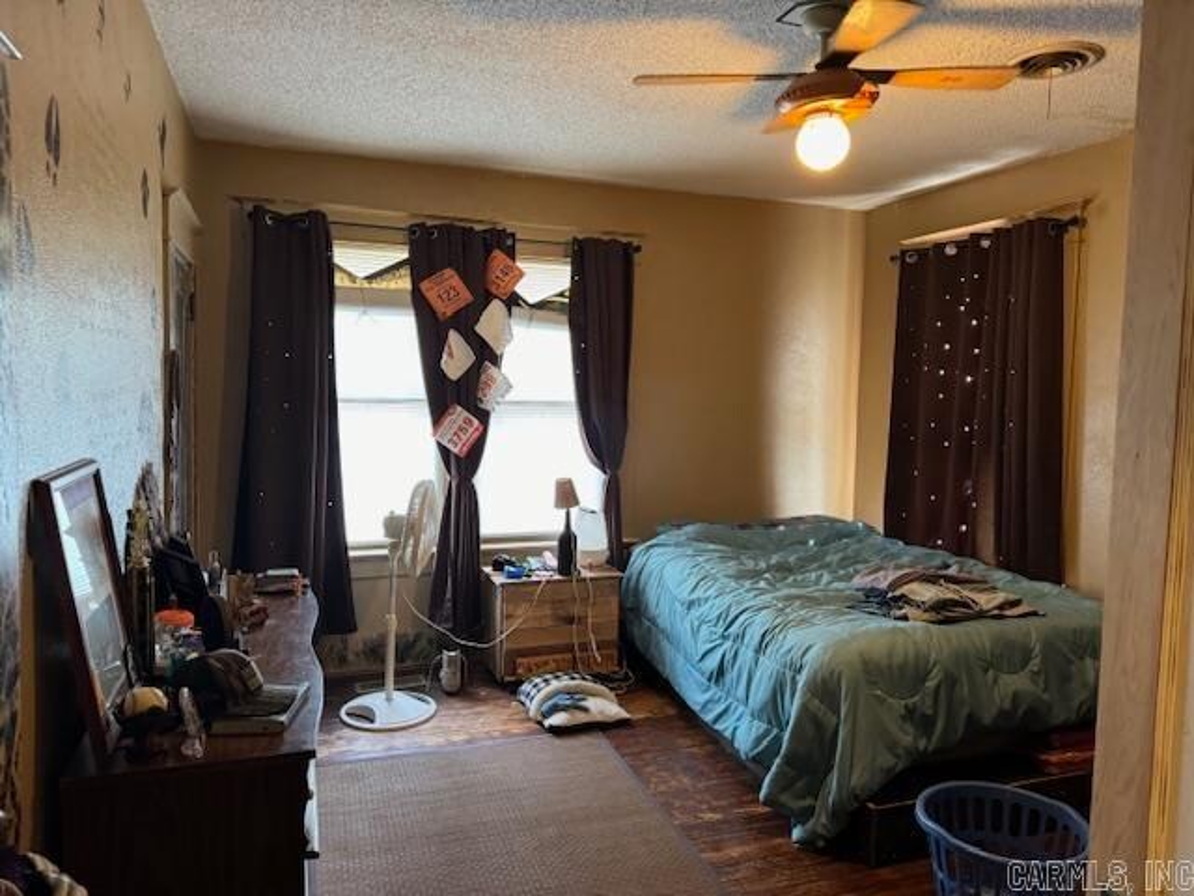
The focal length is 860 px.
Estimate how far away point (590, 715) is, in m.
3.60
